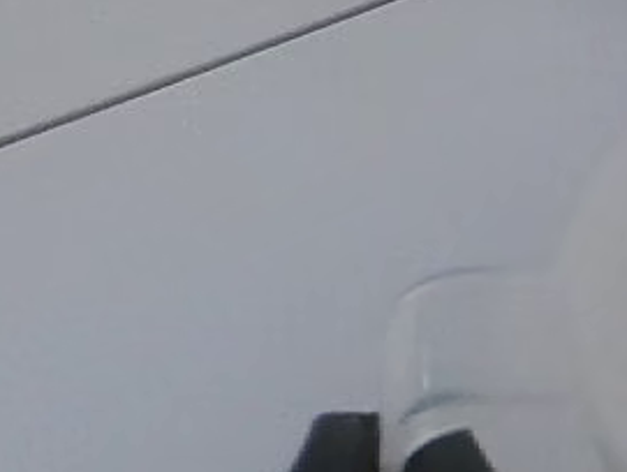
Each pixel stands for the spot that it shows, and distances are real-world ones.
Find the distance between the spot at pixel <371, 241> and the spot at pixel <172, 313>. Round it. The spot at pixel <172, 313> lies at a distance from the spot at pixel <371, 241> of about 7 cm.
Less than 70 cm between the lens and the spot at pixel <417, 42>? Yes.
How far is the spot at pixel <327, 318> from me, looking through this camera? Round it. The spot at pixel <327, 318> lies at roughly 39 cm from the camera.
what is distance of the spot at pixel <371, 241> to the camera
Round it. From the viewpoint of this photo, the spot at pixel <371, 241> is 40 cm away.
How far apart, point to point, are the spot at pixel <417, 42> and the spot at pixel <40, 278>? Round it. The distance from the spot at pixel <417, 42> to the spot at pixel <40, 278> is 15 cm.
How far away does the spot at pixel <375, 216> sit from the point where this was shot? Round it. In this image, the depth of the spot at pixel <375, 216> is roughly 40 cm.
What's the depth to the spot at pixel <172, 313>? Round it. The scene depth at the spot at pixel <172, 313> is 39 cm.
